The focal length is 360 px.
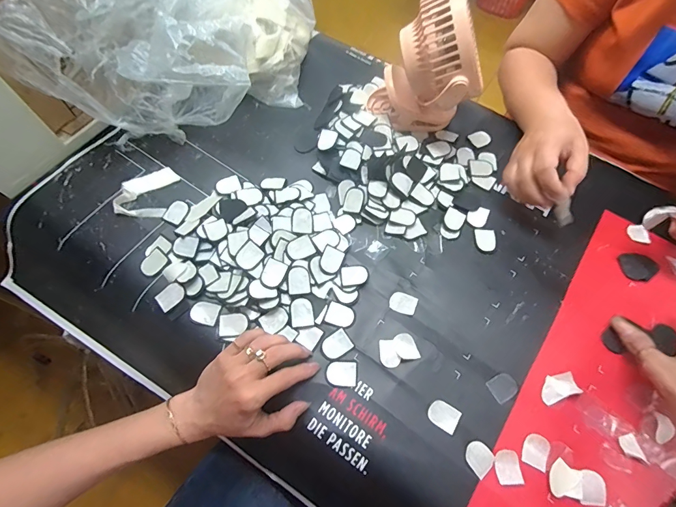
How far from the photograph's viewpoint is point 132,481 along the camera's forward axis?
42.24 inches

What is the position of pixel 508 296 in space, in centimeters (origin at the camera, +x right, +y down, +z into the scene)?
(19.6, 4.9, 42.0)

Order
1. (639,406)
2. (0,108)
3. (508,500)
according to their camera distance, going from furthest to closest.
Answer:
(0,108)
(639,406)
(508,500)

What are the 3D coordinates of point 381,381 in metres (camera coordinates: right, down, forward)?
(0.046, 0.134, 0.381)

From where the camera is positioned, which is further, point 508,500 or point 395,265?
point 395,265

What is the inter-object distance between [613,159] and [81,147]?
0.768 m

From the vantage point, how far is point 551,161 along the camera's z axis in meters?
0.390

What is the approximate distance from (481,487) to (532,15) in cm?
60.3

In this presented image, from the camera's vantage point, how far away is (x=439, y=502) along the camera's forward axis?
341 mm

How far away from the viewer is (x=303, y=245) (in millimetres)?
427

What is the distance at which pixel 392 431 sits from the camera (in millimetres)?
360

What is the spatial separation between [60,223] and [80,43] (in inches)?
8.45

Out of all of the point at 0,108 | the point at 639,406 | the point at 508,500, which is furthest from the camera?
the point at 0,108

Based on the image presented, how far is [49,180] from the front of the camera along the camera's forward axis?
47.4cm

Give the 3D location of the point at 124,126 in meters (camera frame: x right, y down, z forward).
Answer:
(-0.278, -0.166, 0.476)

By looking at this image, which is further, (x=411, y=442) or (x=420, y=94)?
(x=420, y=94)

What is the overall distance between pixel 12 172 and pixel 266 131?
33.2 centimetres

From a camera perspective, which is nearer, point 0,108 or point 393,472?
point 393,472

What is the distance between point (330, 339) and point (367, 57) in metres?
0.450

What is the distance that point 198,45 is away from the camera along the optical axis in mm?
396

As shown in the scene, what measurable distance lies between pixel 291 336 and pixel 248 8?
0.440 metres

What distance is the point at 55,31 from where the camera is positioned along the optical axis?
39.0 cm

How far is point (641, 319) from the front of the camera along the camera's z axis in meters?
0.412
